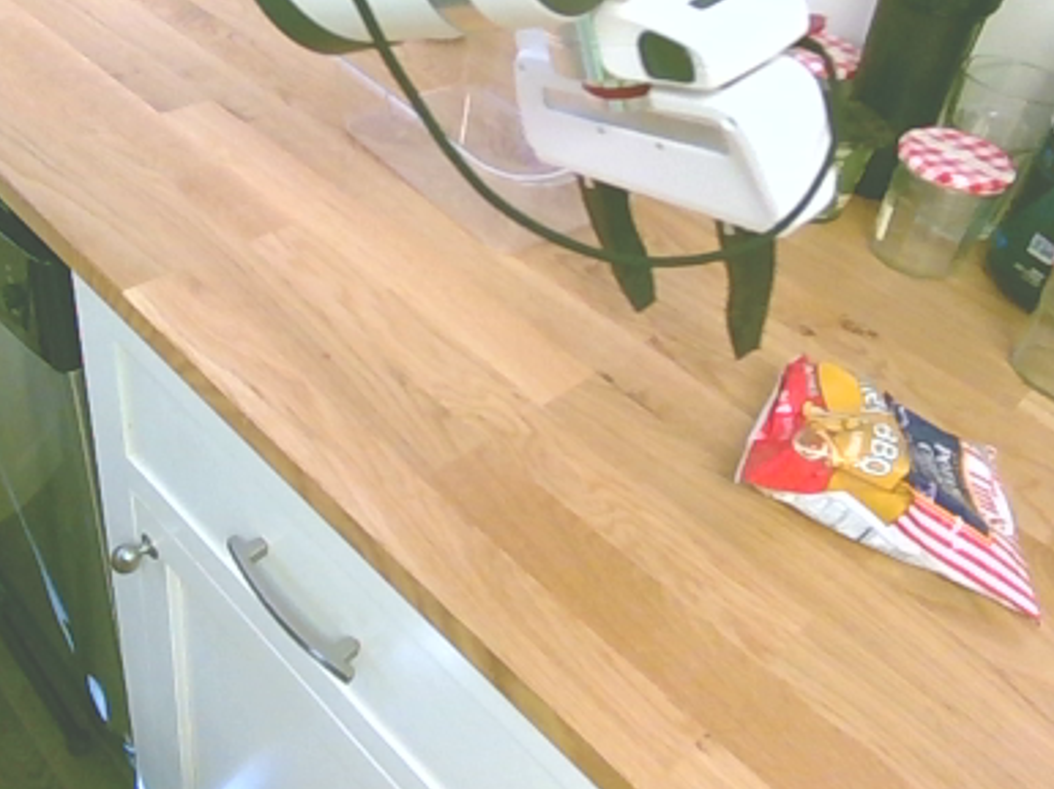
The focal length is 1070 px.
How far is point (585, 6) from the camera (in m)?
0.416
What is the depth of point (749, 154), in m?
0.474
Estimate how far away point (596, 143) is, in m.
0.581
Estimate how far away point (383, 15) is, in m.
0.444
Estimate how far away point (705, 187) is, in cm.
52.0
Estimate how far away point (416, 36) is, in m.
0.457
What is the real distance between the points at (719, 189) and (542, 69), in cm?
13.2
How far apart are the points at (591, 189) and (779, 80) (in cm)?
16.5
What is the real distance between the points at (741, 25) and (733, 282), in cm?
14.3
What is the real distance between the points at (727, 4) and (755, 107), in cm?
5.0
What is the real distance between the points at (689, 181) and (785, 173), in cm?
5.9
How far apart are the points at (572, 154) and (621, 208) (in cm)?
4.5
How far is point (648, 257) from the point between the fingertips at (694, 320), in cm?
4.9
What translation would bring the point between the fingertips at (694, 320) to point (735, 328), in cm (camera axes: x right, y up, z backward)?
0.9, -0.3, 5.1
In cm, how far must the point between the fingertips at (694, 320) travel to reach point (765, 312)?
5.5
